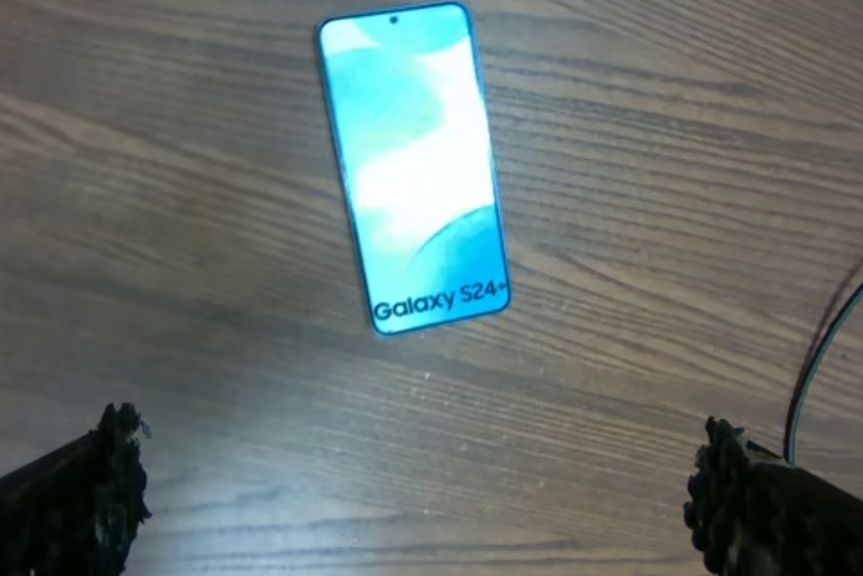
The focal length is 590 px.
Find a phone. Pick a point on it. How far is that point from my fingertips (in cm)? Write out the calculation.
Where the fingertips would meet: at (420, 460), depth ≈ 9.5 cm
Phone: at (398, 53), depth ≈ 28.1 cm
Forward = object depth - fingertip depth = 28.1 - 9.5 = 18.6 cm
Right of the fingertips ≈ -1.3 cm
Down from the fingertips ≈ -12.9 cm
Total distance = sqrt(forward^2 + right^2 + down^2) = sqrt(18.6^2 + (-1.3)^2 + (-12.9)^2) = 22.7 cm
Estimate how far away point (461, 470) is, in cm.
33.0
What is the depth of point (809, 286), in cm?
35.6
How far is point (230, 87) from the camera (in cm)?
27.8
